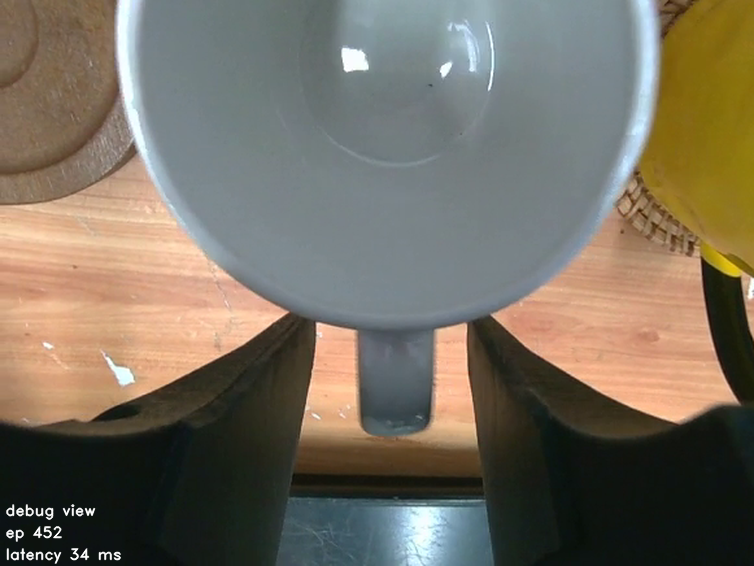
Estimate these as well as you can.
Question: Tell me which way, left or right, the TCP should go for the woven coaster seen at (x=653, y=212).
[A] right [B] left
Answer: A

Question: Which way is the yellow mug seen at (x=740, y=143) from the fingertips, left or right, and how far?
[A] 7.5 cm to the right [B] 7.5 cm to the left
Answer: A

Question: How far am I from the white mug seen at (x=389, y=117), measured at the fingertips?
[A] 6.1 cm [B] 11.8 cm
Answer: A

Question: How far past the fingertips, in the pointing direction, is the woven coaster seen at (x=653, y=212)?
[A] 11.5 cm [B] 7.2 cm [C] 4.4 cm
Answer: C

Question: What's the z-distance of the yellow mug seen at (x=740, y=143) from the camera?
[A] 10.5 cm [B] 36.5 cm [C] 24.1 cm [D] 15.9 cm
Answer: A

